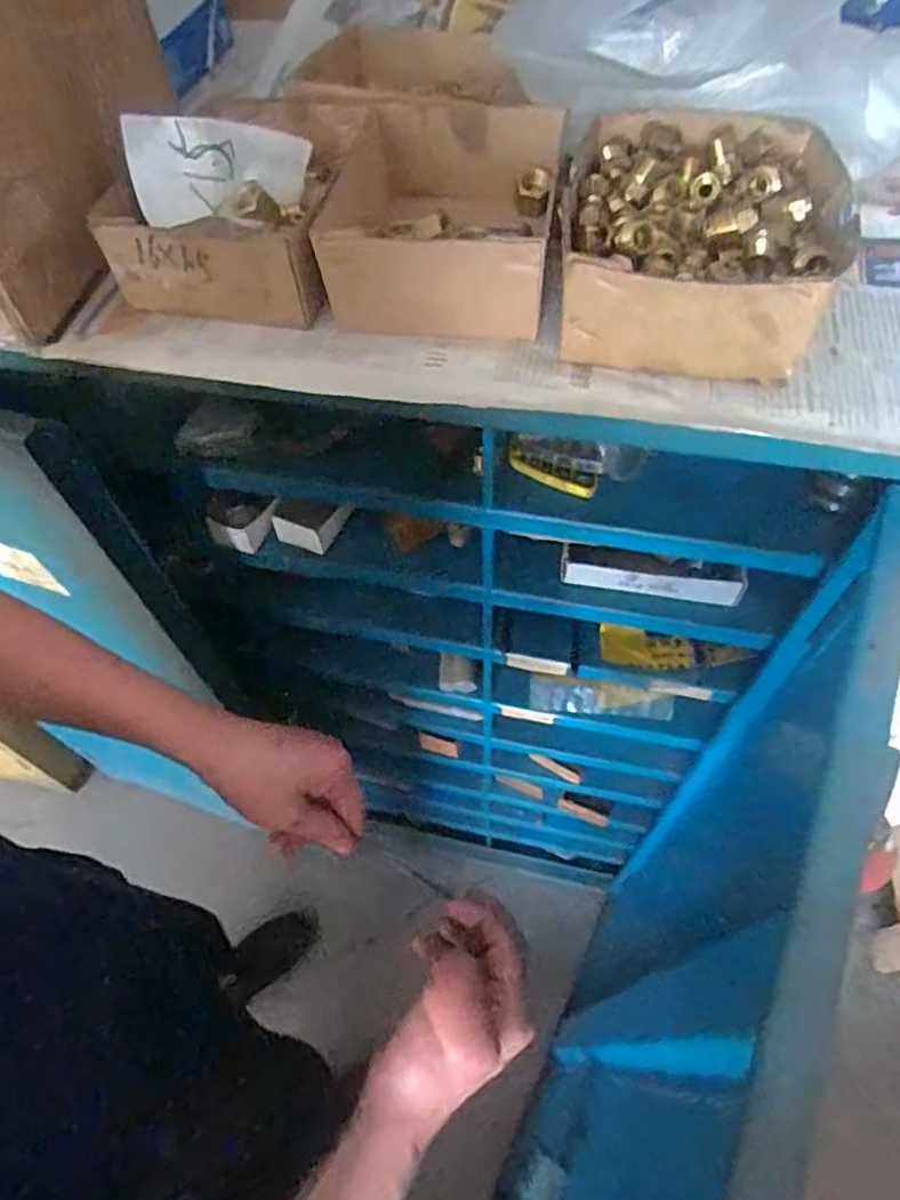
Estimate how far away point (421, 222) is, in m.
0.370
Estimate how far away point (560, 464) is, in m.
0.469
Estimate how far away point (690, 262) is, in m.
0.343
